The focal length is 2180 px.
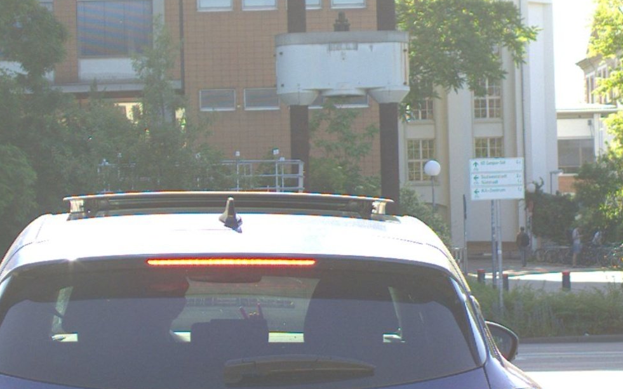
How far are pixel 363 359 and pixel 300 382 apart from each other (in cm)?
15

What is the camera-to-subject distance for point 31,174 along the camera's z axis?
177 feet

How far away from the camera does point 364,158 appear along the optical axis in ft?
219

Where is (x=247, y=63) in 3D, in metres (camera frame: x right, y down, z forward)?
(-2.33, -4.75, 79.69)

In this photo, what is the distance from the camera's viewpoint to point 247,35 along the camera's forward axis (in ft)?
261

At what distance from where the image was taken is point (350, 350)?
4912 millimetres

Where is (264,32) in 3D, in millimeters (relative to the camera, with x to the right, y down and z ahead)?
(-1709, -5901, 79681)

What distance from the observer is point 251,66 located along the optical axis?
79.7m

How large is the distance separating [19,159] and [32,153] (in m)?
1.19

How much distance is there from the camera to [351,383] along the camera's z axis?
496 centimetres

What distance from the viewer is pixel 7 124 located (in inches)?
2095

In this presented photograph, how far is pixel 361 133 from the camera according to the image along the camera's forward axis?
6898cm

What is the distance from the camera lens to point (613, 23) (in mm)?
79423

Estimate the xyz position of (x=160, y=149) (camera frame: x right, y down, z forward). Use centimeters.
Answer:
(-284, -85, 4117)
